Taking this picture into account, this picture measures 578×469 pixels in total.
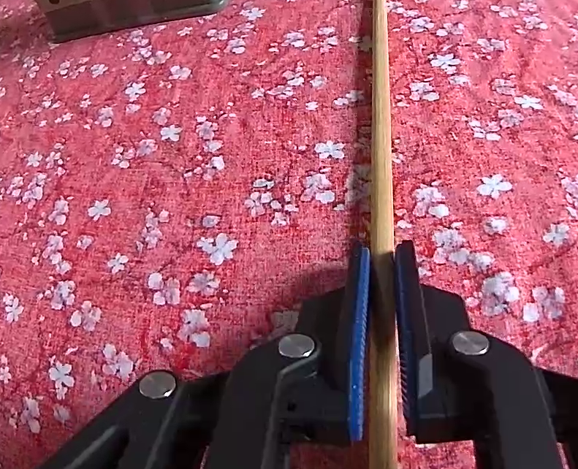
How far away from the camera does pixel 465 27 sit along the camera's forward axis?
174mm

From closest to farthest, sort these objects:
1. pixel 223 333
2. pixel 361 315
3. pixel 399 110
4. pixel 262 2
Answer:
pixel 361 315 < pixel 223 333 < pixel 399 110 < pixel 262 2

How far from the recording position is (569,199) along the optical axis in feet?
0.404

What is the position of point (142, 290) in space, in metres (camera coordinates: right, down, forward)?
(-0.048, 0.020, 0.143)

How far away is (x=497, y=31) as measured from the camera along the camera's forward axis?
16.9cm

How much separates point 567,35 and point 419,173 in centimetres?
10.7

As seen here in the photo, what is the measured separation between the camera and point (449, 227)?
13.0 cm

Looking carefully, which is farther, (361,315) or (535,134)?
(535,134)

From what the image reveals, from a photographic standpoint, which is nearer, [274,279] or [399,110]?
[274,279]

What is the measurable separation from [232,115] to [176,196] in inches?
1.61

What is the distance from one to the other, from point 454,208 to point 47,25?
0.293 m

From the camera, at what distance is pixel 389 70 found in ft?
0.554

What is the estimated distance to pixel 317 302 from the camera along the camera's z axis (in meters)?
0.100

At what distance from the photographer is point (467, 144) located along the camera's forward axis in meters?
0.143

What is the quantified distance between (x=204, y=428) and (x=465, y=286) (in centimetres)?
8.1

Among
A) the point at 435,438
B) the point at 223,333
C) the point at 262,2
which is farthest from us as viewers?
the point at 262,2

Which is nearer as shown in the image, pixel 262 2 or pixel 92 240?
pixel 92 240

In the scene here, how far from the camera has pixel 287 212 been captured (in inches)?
5.74

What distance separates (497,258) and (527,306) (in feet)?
0.056

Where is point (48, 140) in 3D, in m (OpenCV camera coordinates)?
(-0.118, -0.038, 0.193)

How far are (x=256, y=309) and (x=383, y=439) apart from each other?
0.170 ft

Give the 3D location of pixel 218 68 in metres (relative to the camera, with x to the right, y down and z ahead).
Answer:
(-0.033, -0.072, 0.191)

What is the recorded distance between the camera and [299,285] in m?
0.132
